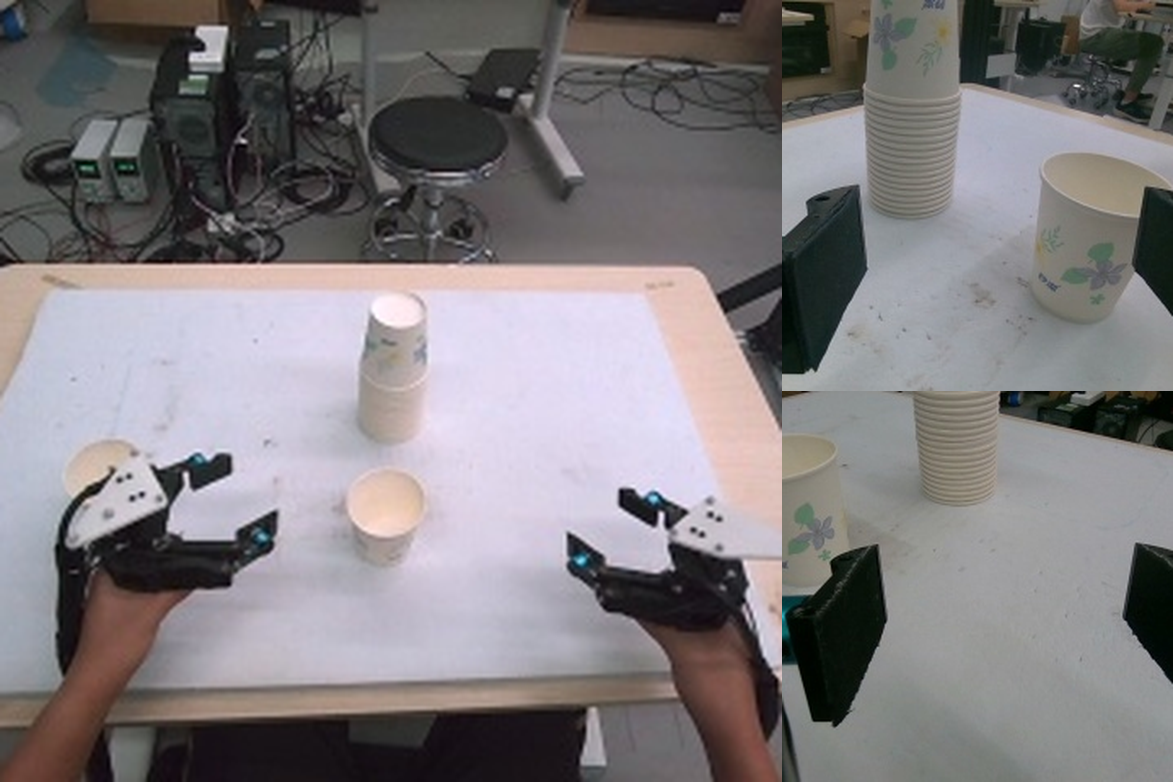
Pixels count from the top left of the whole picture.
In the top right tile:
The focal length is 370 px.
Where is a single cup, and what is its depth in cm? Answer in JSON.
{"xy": [1092, 237], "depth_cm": 17.9}
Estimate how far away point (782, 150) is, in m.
0.379
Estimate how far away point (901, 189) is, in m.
0.278
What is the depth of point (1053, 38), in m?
3.861
